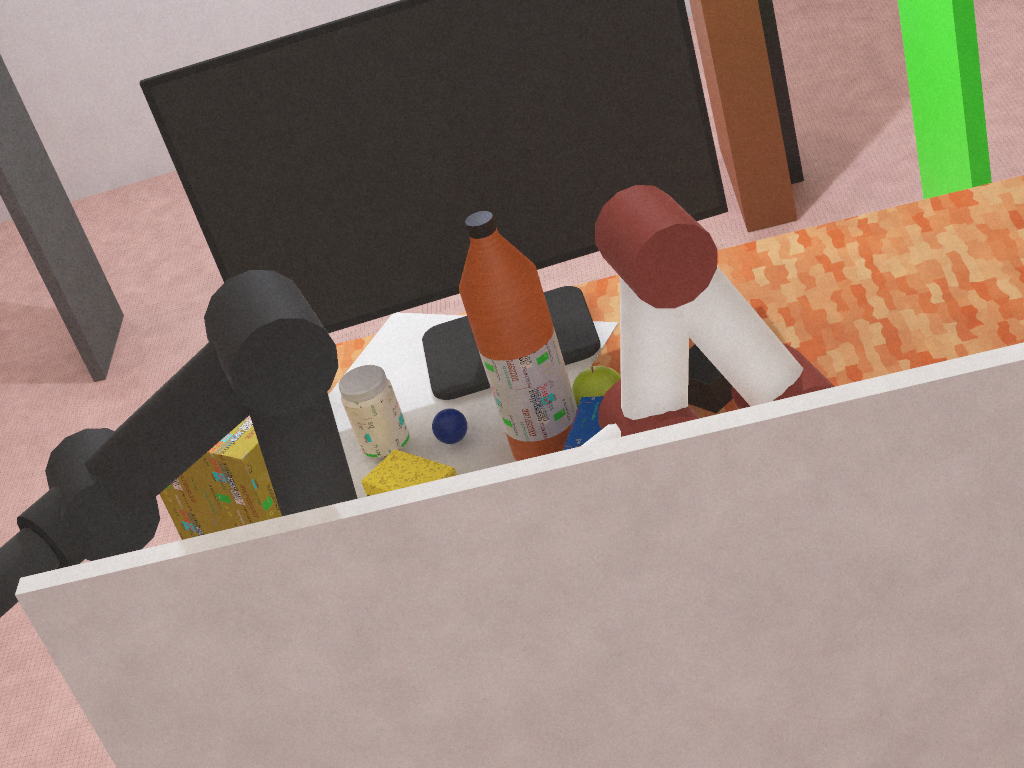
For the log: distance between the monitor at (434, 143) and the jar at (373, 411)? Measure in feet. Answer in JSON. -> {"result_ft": 1.1}
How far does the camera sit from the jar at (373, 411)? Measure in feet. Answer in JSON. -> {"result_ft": 6.3}
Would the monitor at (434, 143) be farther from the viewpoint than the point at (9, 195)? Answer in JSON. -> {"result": false}
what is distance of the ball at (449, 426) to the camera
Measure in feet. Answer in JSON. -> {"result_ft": 6.3}
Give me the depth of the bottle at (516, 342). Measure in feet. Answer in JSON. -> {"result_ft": 5.8}
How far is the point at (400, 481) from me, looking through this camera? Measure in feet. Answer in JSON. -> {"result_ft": 6.1}
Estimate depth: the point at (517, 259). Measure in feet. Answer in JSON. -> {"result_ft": 5.7}
